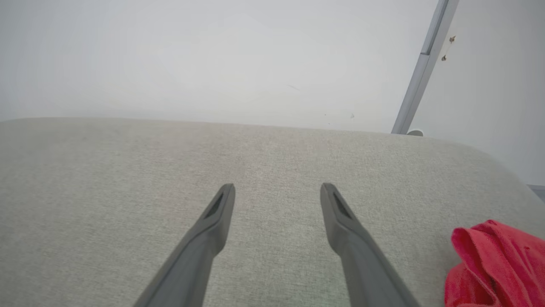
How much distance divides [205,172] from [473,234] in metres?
0.258

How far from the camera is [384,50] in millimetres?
435

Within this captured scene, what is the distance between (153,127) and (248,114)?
0.255 m

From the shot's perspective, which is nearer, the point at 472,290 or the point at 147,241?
the point at 472,290

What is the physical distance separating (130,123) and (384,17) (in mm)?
517

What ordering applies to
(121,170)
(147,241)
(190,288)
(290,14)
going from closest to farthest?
(190,288)
(147,241)
(121,170)
(290,14)

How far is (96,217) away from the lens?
20.9 cm

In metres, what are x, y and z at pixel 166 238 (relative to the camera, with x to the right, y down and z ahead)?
(-0.098, 0.079, 0.193)

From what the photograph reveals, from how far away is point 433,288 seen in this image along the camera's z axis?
162 millimetres

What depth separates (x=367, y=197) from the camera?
0.766 feet

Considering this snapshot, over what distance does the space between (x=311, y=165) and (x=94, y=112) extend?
2.197 feet

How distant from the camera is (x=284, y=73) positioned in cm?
48.6

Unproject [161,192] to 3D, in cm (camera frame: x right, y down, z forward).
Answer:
(-12.4, 4.4, 23.4)

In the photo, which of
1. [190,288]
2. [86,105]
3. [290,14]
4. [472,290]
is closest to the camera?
[190,288]

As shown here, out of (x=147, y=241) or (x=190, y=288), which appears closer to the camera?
(x=190, y=288)

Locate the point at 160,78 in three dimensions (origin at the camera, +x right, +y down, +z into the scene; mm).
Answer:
(-280, -187, 522)

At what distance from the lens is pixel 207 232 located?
79 mm

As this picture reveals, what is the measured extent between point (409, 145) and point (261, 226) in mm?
266

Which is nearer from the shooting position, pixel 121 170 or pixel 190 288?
pixel 190 288

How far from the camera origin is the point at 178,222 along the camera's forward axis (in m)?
0.204

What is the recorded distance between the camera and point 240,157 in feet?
0.933

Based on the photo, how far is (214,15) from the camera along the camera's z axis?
0.423 metres

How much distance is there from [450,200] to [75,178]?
1.472ft
